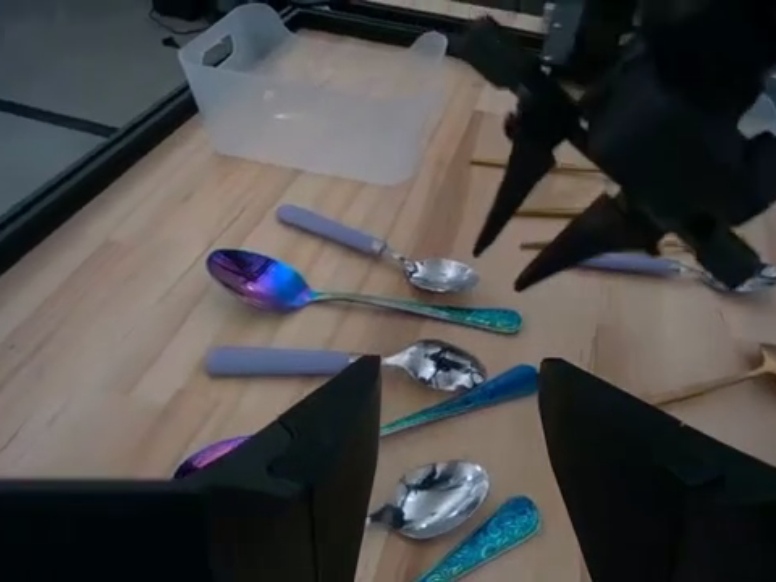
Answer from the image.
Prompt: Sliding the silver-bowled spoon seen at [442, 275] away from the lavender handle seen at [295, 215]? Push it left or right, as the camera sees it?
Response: Right.

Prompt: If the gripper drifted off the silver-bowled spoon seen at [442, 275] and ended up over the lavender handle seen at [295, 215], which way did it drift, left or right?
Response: Left.

